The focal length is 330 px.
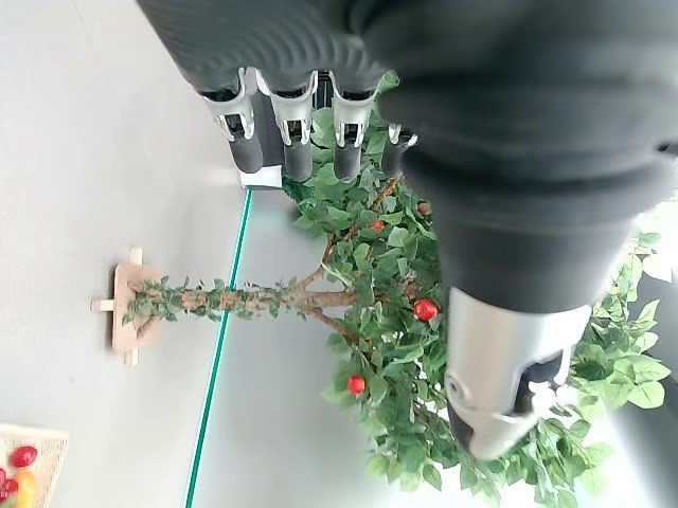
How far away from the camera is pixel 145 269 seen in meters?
0.932

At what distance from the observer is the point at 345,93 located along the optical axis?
132mm

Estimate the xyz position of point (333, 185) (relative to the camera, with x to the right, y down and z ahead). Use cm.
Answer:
(-3.7, -24.2, 87.6)

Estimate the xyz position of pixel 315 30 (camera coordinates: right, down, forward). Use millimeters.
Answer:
(-7, -52, 70)

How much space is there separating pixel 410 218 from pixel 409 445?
0.531 m

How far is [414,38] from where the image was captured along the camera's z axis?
0.182 ft

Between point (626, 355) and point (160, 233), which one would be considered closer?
point (626, 355)

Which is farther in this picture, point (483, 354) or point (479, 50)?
point (483, 354)

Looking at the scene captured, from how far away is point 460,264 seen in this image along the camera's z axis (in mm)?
77

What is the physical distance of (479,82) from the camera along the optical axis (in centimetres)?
5.4

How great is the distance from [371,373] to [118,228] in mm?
773

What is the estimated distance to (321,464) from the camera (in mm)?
1239

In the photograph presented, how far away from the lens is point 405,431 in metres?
0.765

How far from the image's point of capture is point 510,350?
0.078 metres

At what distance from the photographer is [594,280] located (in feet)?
0.225

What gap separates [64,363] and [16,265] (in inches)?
8.22

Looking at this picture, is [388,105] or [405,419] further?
[405,419]

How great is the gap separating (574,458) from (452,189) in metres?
0.814

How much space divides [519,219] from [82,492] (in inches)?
37.81

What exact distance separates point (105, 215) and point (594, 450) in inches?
47.50

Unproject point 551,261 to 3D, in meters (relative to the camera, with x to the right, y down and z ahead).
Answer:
(0.040, -0.003, 0.065)

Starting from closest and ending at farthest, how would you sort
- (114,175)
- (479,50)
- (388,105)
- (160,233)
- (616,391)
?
(479,50) < (388,105) < (616,391) < (114,175) < (160,233)

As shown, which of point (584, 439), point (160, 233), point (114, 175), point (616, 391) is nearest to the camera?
point (616, 391)
